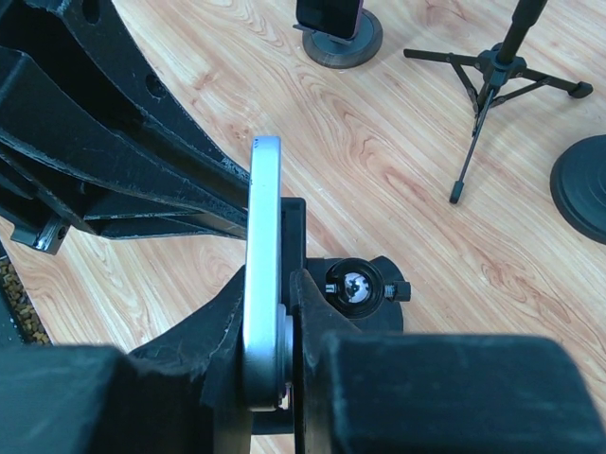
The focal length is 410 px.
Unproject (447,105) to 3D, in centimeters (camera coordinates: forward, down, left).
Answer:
(43.6, -13.0, -15.4)

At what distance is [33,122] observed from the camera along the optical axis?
0.339ft

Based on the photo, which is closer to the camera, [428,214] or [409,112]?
[428,214]

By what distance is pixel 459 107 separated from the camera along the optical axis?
0.433 m

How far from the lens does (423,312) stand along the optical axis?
362 millimetres

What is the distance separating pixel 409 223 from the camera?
0.392 m

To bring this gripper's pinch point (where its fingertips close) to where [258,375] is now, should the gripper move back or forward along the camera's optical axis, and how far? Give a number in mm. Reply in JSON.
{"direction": "back", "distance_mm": 67}

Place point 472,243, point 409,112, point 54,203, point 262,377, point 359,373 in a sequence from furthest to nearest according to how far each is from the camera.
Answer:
point 409,112 → point 472,243 → point 54,203 → point 262,377 → point 359,373

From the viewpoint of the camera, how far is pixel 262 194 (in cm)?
9.5

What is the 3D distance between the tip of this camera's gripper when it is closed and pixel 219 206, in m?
0.038

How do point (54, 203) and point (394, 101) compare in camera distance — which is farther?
point (394, 101)

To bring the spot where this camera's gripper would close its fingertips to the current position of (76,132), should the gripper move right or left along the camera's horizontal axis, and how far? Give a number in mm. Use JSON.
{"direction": "left", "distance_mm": 56}

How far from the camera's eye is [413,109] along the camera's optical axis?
438 millimetres

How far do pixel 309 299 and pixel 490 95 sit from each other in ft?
1.113

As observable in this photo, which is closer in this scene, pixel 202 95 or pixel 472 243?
pixel 472 243

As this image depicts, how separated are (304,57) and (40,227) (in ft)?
1.273

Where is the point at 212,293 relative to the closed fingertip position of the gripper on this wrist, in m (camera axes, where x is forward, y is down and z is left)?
(0.235, 0.046, 0.076)

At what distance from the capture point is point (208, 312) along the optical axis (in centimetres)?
9.6

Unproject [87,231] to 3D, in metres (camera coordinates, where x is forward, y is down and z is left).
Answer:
(0.172, 0.002, 0.093)

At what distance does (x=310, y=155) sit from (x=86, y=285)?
0.261m

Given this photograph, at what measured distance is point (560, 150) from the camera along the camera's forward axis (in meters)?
0.407

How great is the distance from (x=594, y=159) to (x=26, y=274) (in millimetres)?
566

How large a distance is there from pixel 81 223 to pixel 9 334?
316mm

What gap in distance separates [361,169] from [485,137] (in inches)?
5.17

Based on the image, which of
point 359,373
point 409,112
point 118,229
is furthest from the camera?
point 409,112

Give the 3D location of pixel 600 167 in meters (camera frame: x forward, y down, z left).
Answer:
(0.376, -0.054, -0.273)

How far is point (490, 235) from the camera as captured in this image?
1.253ft
